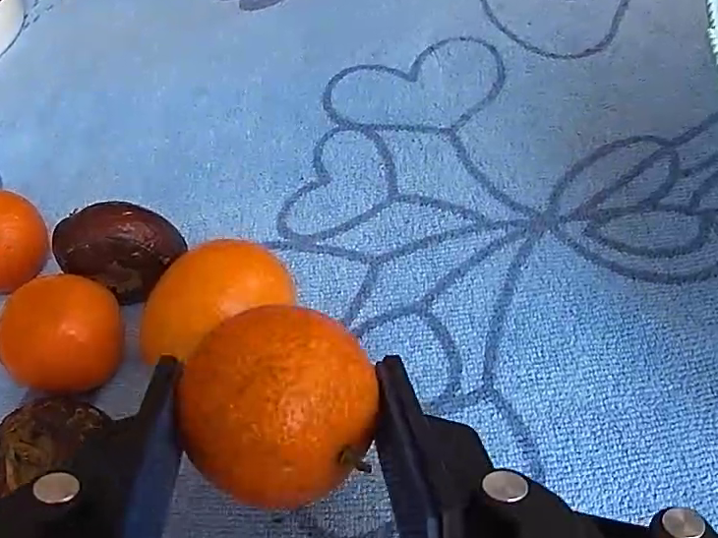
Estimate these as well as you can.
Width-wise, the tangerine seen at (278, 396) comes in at 3.6 centimetres.
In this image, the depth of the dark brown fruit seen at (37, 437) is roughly 14.3 centimetres.
